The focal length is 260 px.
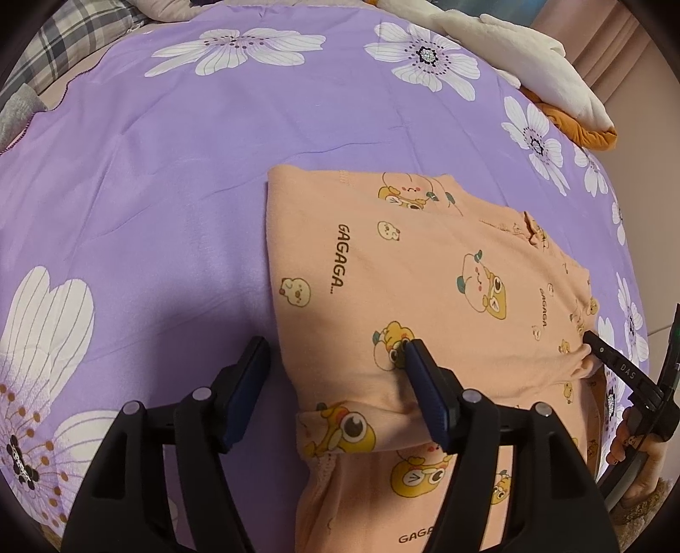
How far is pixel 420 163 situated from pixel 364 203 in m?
0.10

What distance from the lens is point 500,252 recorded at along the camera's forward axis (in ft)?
0.54

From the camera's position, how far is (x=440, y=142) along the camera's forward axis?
0.742 feet

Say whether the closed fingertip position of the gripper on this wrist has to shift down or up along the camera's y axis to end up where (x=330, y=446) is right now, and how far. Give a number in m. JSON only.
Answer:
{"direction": "down", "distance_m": 0.025}

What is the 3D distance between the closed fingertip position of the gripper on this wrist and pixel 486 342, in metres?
0.09

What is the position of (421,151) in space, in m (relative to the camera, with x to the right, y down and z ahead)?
(0.072, -0.113, 0.206)

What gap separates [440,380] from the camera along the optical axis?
8.1 centimetres

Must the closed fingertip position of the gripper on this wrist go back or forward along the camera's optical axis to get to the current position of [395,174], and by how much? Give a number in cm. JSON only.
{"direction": "forward", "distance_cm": 3.9}

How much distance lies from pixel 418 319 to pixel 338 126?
0.16 meters

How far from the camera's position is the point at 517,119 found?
370mm

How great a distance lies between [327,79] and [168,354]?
0.29m

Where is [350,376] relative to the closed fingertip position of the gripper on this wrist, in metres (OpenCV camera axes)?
(0.004, 0.003, -0.036)

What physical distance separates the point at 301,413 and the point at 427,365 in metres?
0.05

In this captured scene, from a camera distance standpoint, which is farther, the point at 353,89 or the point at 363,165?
the point at 353,89

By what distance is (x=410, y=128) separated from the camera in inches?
8.67

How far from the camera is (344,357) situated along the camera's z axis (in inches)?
3.90

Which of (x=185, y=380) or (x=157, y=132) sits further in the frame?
(x=157, y=132)

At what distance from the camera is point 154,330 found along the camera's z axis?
92 mm

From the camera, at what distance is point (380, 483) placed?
0.285 feet

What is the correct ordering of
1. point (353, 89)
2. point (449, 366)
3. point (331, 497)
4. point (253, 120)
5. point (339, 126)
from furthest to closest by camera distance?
point (353, 89) > point (339, 126) > point (253, 120) > point (449, 366) > point (331, 497)

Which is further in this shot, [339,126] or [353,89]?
[353,89]

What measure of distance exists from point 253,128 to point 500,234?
0.655 feet

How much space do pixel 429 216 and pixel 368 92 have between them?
190 millimetres

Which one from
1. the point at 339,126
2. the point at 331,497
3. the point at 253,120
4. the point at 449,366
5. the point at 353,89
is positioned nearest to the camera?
the point at 331,497

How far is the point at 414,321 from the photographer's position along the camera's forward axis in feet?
0.39

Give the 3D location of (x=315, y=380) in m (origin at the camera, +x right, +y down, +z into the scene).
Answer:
(-0.010, 0.039, 0.092)

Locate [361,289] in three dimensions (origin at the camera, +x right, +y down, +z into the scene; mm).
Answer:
(9, 5, 113)
